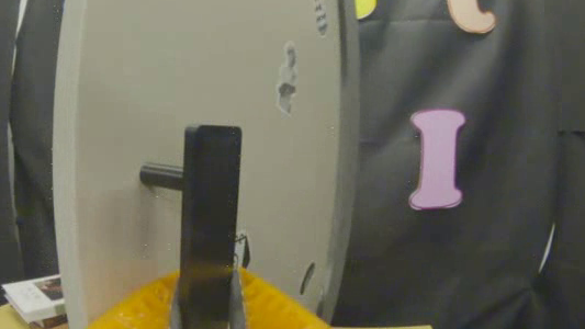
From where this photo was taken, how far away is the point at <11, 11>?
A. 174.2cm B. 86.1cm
B

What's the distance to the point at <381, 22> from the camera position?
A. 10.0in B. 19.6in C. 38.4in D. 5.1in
C

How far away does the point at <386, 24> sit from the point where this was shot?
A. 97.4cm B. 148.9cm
A

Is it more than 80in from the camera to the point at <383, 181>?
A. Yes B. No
B

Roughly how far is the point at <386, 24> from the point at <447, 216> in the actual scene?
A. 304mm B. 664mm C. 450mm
B

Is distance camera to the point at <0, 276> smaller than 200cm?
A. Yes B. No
A

